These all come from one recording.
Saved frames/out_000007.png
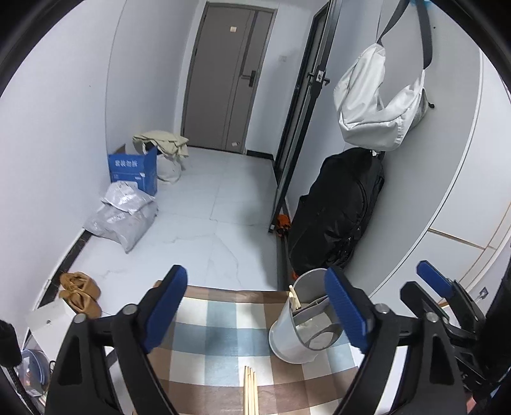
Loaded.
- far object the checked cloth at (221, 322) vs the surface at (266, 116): The surface at (266, 116).
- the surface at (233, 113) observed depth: 2.2 meters.
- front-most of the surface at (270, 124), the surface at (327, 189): The surface at (327, 189).
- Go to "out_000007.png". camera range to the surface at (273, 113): 2.2 meters.
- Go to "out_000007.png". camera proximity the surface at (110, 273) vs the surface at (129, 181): The surface at (110, 273).
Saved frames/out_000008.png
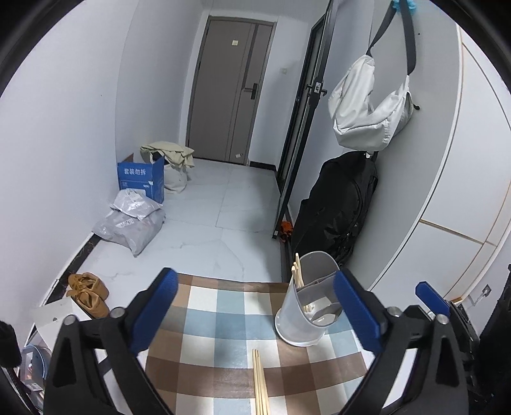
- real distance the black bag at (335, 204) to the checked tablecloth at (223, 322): 0.4 meters.
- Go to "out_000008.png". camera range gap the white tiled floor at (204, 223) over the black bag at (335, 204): 0.8 meters.
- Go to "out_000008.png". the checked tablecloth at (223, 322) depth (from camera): 0.4 meters.
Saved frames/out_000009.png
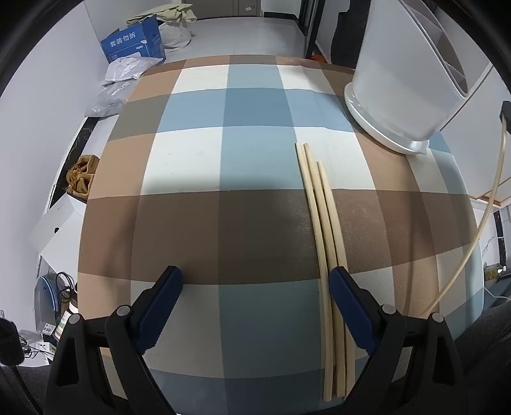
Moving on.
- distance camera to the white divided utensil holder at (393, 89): 0.1 meters.
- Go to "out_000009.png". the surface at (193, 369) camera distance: 0.1 meters.
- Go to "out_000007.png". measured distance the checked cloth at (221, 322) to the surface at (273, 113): 2.4 meters.
